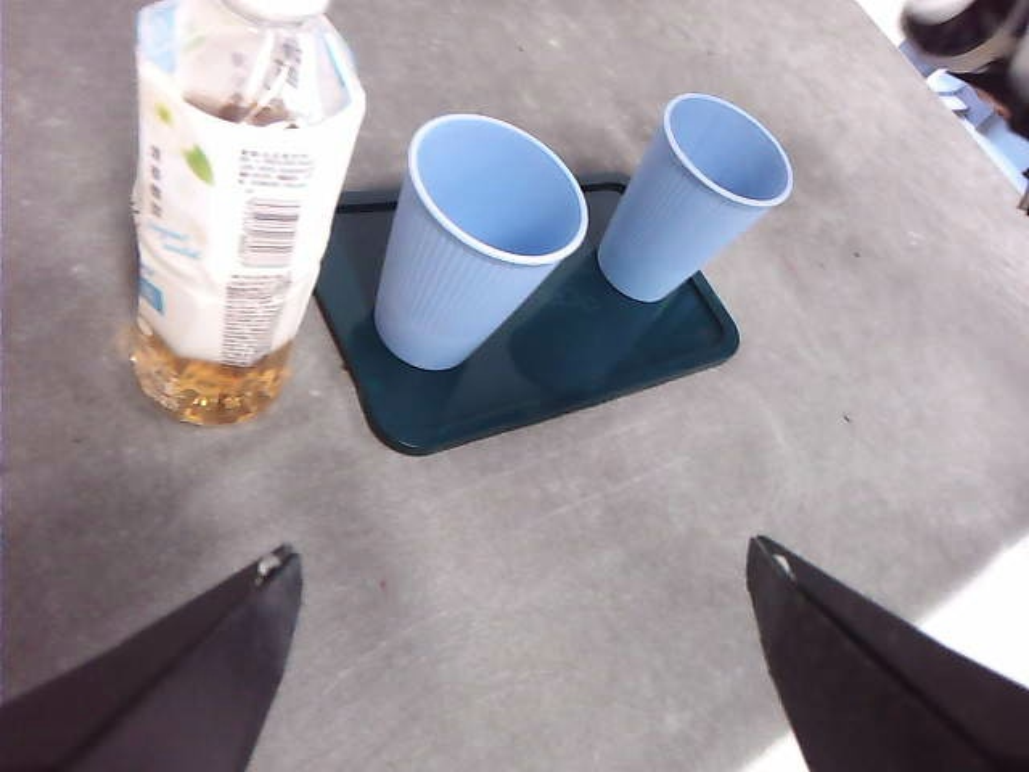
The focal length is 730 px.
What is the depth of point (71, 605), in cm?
27.1
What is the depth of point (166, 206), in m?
0.22
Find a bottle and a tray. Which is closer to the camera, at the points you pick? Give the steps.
Bottle: at (251, 95), depth: about 20.0 cm
Tray: at (581, 346), depth: about 43.7 cm
Compare the depths: 20.0 < 43.7
Answer: bottle
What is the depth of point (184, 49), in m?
0.20
